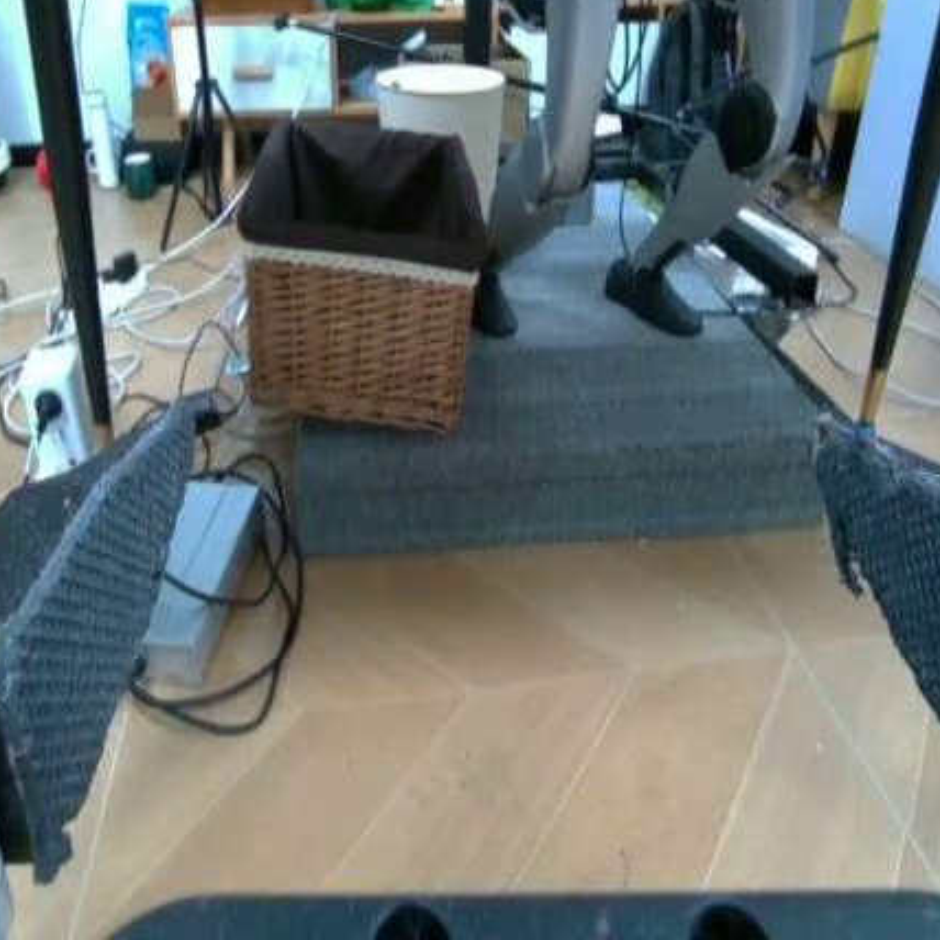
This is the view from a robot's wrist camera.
### Length of the wicker basket at x=359, y=337 (longest side)? Measure in millimetres. Roughly is fine. Tell me briefly.
Looks like 291 millimeters.

### How far does the power strip at x=218, y=521 lie from the point of view of this shot? Measure in millimetres. Roughly is fine. Answer in a sentence.
It's about 988 millimeters away.

### How far does the camera sit from the wicker basket at x=359, y=337? Measure in millimetres. Roughly is fine. Answer in a sentence.
The depth is 957 millimeters.

### If you stretched a string from the wicker basket at x=359, y=337 straight to the power strip at x=218, y=521, how long would it be? Measure in millimetres. Roughly is fine. Tell me briefly.
277 millimeters or so.

